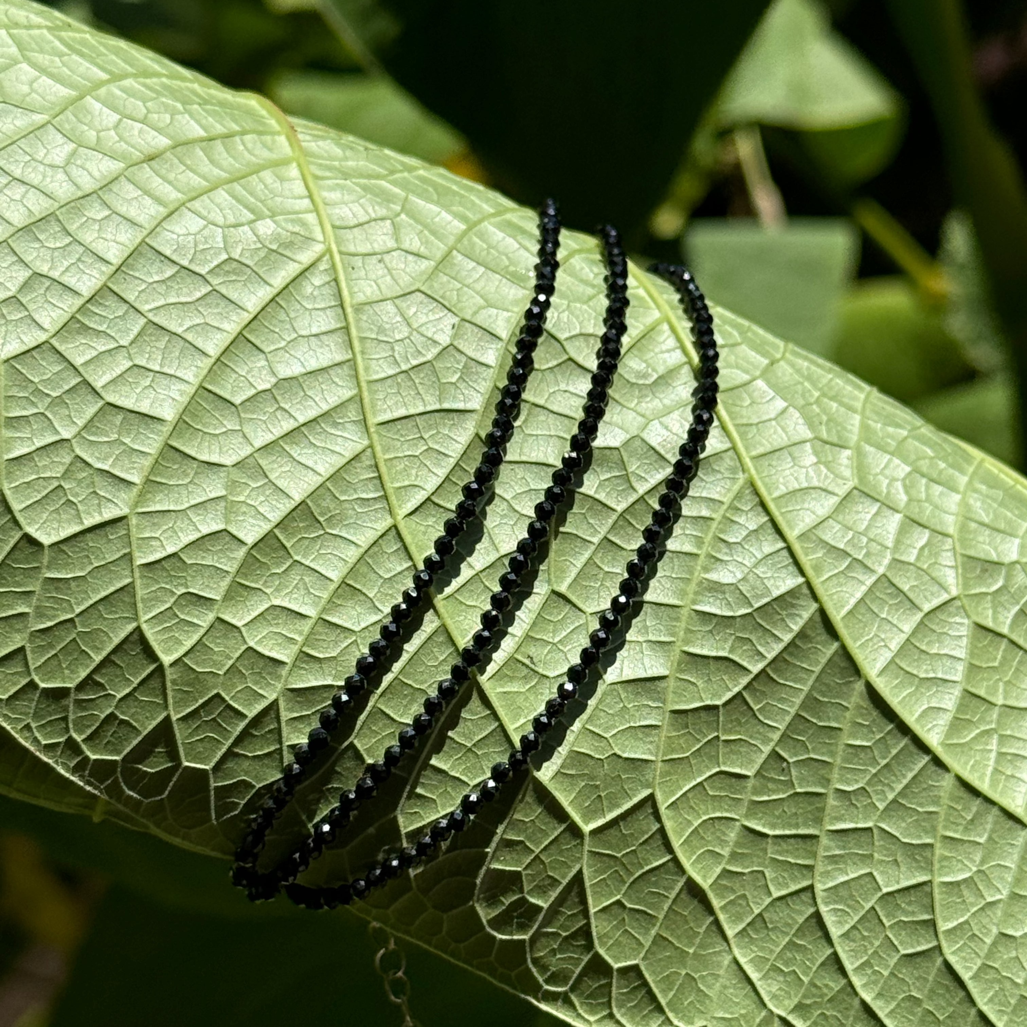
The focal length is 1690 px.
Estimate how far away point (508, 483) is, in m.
0.234
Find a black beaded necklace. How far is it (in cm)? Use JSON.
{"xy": [499, 597], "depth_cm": 22.7}
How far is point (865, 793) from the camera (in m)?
0.236
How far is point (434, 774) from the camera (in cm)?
22.7
